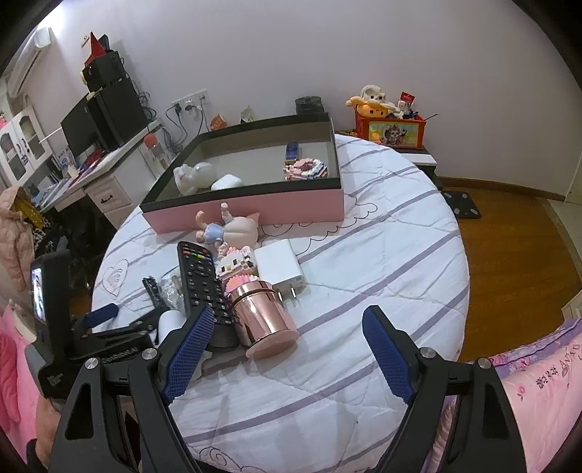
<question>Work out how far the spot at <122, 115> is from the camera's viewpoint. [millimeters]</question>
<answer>791 mm</answer>
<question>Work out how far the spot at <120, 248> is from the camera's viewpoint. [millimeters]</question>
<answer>311 mm</answer>
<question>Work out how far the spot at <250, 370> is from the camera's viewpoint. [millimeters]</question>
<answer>168 mm</answer>
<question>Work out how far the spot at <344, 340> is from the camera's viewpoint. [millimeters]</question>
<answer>171 mm</answer>
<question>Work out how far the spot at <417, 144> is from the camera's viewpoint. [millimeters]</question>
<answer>865 mm</answer>
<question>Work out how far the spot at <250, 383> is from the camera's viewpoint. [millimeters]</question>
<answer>161 mm</answer>
